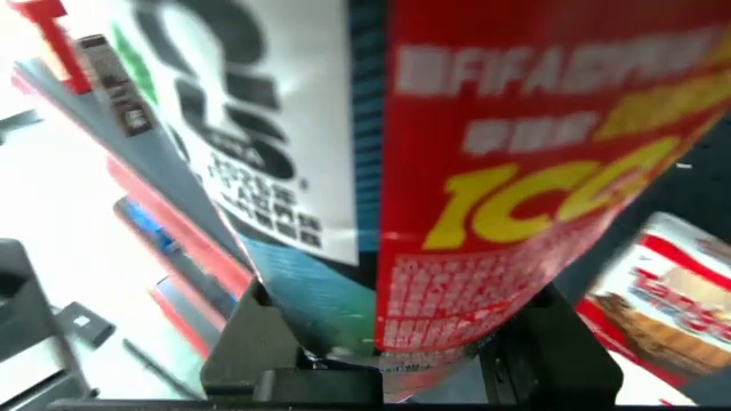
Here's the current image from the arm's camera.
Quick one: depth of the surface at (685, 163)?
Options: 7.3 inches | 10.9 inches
10.9 inches
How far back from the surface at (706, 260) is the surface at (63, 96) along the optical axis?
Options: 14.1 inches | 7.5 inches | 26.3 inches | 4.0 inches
14.1 inches
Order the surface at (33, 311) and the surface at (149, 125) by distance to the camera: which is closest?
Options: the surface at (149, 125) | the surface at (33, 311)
the surface at (33, 311)
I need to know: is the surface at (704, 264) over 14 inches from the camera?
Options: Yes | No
No
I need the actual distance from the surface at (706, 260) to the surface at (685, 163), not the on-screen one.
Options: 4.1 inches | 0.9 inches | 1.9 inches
4.1 inches
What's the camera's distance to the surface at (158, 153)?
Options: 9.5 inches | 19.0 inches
19.0 inches
